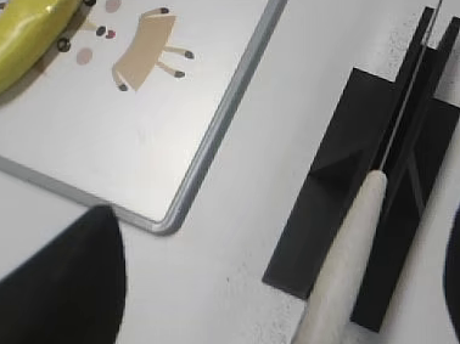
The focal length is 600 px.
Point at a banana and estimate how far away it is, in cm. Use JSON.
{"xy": [40, 9], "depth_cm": 39.1}
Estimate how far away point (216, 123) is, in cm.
39.7
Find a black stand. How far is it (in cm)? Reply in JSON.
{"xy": [410, 186], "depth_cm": 31.4}
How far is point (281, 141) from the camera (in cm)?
40.0
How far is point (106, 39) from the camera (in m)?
0.416
